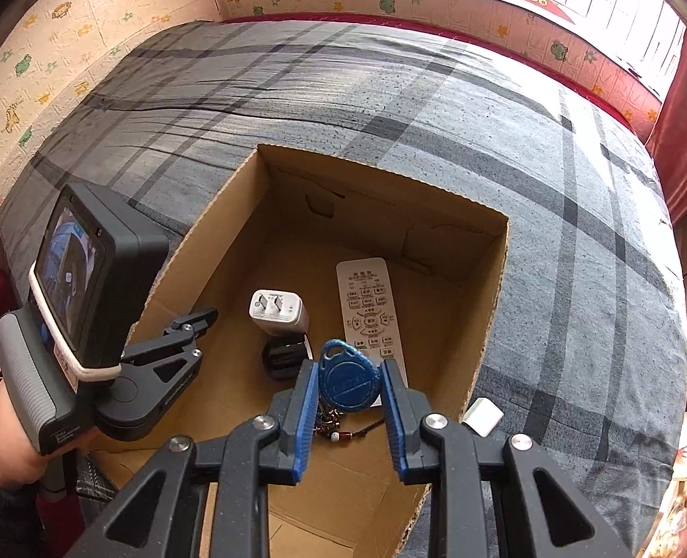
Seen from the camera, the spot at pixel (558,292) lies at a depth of 26.7 cm.
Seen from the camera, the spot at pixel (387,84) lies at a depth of 45.4 cm.
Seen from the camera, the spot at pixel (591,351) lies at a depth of 23.1 cm.
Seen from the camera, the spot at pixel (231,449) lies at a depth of 6.1 cm.
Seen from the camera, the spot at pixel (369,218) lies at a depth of 25.1 cm.
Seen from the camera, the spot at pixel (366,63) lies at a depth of 49.7 cm.
